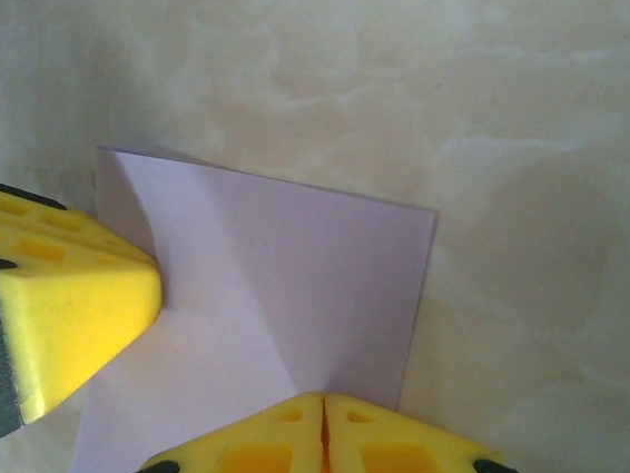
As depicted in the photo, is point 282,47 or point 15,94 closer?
point 282,47

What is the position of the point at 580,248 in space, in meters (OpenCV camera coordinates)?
(0.039, 0.002, 0.063)

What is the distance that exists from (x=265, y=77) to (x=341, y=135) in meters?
0.023

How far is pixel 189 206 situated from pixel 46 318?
4.0 centimetres

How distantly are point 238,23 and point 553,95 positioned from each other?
0.068 m

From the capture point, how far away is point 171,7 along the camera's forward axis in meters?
0.110

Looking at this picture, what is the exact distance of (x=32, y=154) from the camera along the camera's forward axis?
0.158m

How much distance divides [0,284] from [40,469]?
0.137m

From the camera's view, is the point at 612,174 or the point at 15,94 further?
the point at 15,94

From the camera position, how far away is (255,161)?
9.8 centimetres

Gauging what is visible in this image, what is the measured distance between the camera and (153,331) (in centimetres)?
12.4

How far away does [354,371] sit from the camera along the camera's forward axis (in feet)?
0.286

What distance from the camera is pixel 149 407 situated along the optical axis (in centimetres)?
12.6

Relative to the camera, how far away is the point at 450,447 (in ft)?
0.215

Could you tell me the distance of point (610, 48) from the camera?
0.196 ft

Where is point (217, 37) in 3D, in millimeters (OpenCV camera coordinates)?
(-22, -46, 102)

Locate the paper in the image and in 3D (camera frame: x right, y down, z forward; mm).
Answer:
[297,281], at (-4, 10, 94)

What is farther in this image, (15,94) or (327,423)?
(15,94)
